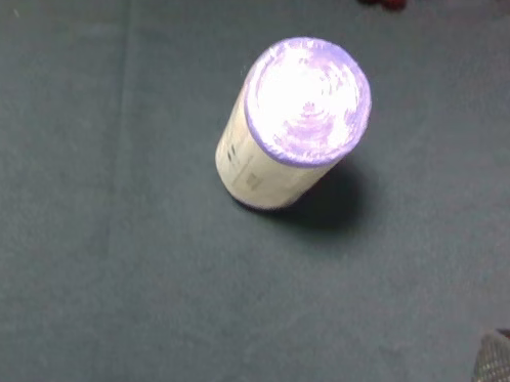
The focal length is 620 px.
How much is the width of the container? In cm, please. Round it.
6 centimetres
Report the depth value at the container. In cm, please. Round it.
30 centimetres
